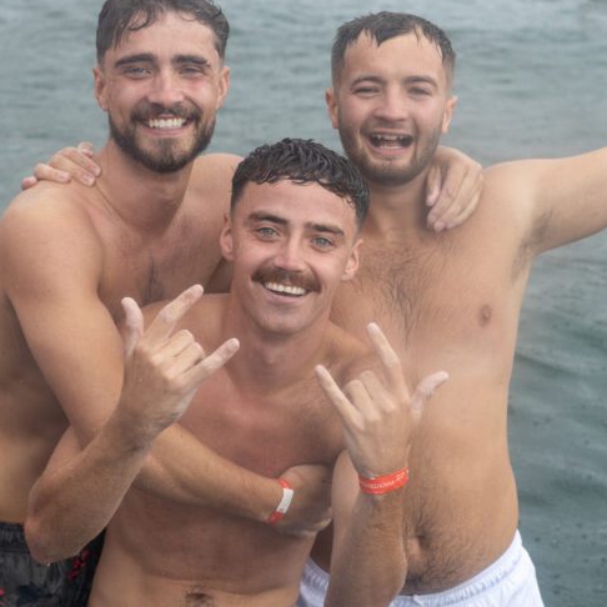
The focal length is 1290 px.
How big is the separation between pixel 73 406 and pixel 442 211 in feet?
4.24

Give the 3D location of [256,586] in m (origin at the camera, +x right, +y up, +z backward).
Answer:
(-0.13, -0.76, -3.50)

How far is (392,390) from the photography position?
296 cm

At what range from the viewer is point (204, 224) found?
393 cm

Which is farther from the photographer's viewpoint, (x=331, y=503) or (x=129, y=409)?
(x=331, y=503)

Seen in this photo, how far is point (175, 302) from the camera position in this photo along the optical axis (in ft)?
9.62

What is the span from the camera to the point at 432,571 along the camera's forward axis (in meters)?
3.76

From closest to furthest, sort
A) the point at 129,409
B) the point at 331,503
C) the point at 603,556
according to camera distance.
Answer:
the point at 129,409 → the point at 331,503 → the point at 603,556

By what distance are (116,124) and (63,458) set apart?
98 cm

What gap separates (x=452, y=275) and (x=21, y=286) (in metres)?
1.32

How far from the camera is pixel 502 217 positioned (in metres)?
3.96

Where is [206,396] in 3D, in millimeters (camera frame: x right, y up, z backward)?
(-259, -249, -3465)

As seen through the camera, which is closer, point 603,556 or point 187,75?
point 187,75

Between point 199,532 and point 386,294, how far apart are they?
0.93 meters

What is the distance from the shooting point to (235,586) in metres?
3.48

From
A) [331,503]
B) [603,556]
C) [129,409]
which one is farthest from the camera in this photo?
[603,556]

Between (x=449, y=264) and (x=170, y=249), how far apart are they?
85 centimetres

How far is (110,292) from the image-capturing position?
11.8ft

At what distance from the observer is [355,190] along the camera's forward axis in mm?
3424

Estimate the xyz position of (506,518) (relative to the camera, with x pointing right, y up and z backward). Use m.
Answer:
(0.62, -0.66, -3.95)

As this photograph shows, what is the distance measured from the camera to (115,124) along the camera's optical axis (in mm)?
3686

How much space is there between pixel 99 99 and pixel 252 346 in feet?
3.04

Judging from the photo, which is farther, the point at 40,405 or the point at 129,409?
the point at 40,405
